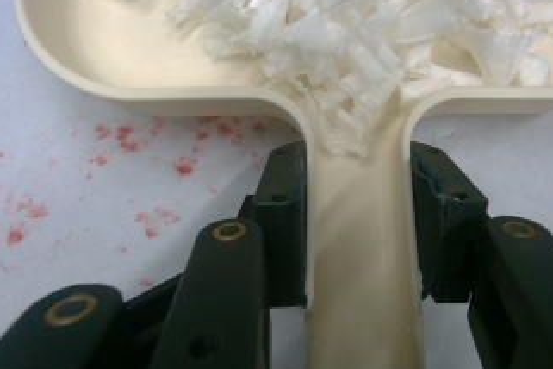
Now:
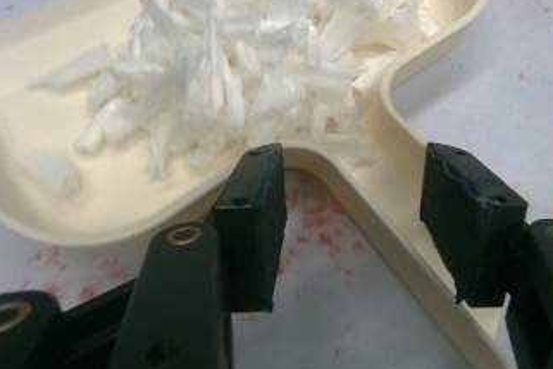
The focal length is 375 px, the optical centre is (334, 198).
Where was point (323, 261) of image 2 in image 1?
[227, 150]
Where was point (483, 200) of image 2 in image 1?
on the gripper
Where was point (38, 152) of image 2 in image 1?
out of view
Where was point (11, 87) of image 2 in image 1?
out of view
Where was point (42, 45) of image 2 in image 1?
out of view
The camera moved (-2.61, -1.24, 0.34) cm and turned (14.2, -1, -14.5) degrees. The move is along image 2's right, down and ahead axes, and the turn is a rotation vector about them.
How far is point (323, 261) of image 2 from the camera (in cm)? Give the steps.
Match in image 1: (227, 150)
Lens distortion: small
Without the rotation = (227, 150) rotated by (-14.2, 1, 14.5) degrees = (239, 218)
Shift in x = 239 − 323 = -84 px
Pixels from centre = 239 − 334 = -95 px
Depth = (focal length × move right − pixels from centre × move ahead) ÷ shift = (375 × (-2.61) − (-95) × 0.34) ÷ (-84) = (-978.75 − (-32.3)) ÷ (-84) = -946.45 ÷ (-84) = 11.3 cm
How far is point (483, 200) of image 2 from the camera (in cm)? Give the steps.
Match in image 1: it moves with the camera, so can't triangulate
Depth ≈ 7.4 cm
